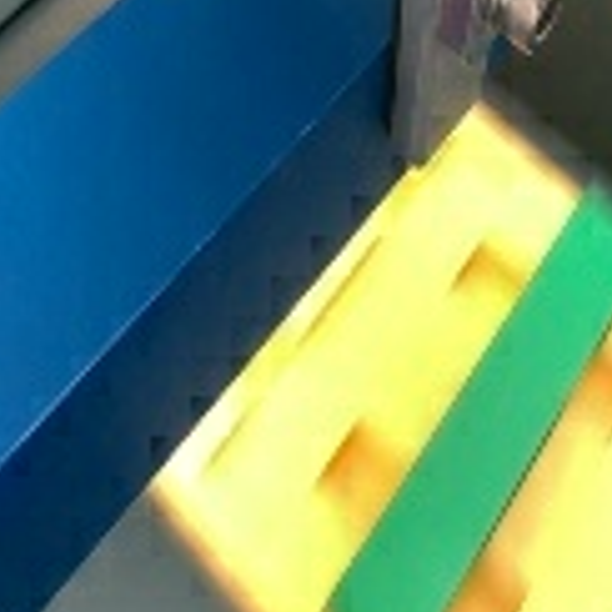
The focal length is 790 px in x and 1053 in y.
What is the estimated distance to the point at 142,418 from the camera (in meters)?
0.136

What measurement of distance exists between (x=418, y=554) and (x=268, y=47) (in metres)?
0.223

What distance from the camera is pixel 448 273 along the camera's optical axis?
1.354 ft

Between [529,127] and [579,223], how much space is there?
0.126m

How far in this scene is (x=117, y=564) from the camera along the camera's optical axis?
0.407 metres

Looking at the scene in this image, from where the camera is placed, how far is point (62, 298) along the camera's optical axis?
121 millimetres

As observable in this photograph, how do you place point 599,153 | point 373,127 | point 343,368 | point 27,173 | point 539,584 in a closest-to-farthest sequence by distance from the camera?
point 27,173 → point 373,127 → point 539,584 → point 343,368 → point 599,153

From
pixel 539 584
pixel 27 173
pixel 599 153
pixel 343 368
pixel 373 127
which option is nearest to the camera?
pixel 27 173

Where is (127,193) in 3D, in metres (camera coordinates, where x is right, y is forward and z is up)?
(-0.030, 0.129, 0.014)

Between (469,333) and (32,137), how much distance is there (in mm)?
291

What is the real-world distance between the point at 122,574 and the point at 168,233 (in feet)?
1.009

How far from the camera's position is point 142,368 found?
0.128 m

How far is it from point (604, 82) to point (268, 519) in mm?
266

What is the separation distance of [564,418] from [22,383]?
0.311 metres

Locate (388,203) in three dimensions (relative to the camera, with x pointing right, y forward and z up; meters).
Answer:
(0.045, 0.425, 0.043)

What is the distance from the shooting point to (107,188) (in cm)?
13.0

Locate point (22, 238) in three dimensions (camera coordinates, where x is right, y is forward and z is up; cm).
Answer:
(-4.6, 12.5, 0.8)

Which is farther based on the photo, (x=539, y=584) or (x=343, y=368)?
(x=343, y=368)

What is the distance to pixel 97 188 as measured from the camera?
0.130 meters

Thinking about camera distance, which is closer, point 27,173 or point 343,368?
point 27,173

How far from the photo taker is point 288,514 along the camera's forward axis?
363 millimetres

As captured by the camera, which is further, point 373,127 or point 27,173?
point 373,127

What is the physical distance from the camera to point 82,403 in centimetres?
12.0
